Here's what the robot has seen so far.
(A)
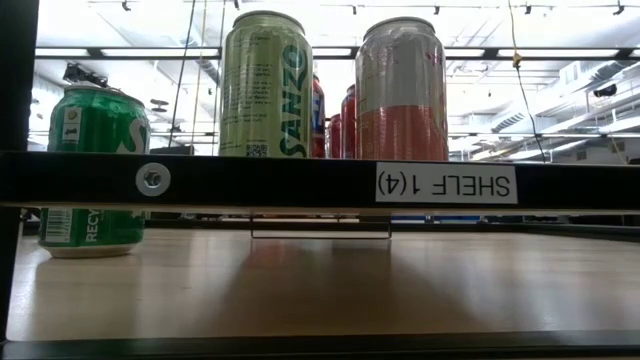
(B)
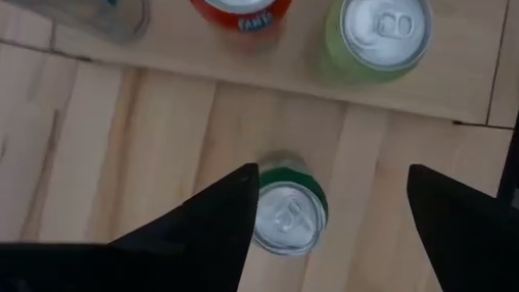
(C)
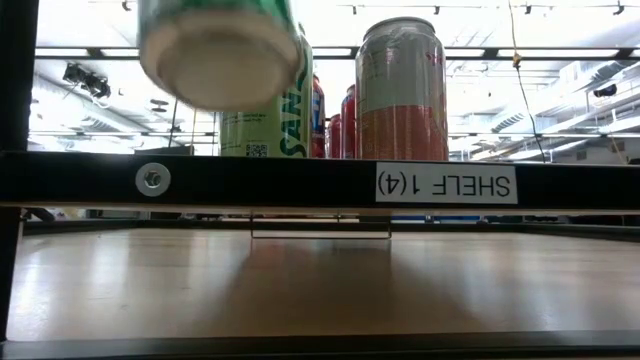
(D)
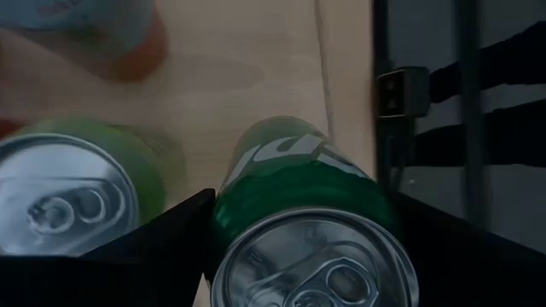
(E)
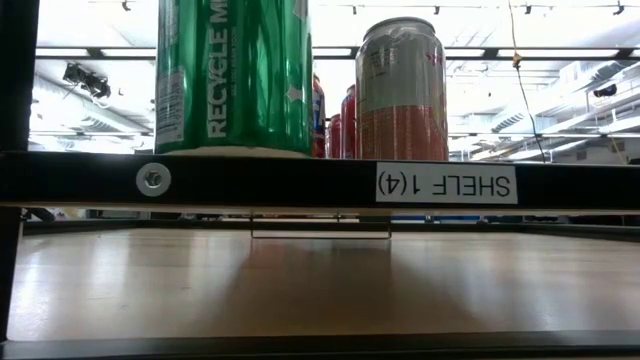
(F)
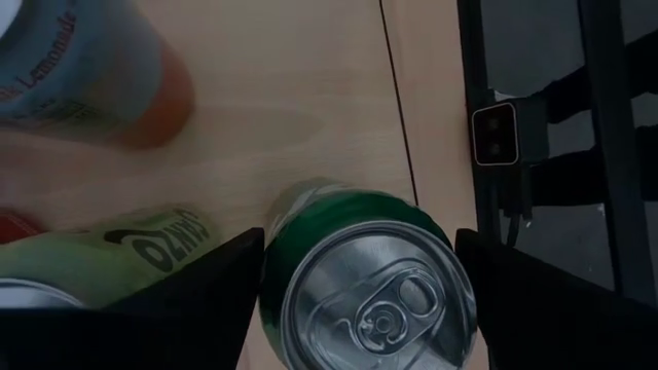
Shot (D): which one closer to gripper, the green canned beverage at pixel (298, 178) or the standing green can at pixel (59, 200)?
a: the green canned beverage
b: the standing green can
a
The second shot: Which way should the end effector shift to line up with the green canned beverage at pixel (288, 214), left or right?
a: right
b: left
b
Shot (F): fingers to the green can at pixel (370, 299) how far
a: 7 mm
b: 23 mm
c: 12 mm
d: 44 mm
b
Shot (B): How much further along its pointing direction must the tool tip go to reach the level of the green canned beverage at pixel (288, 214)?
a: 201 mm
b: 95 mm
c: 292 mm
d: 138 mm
b
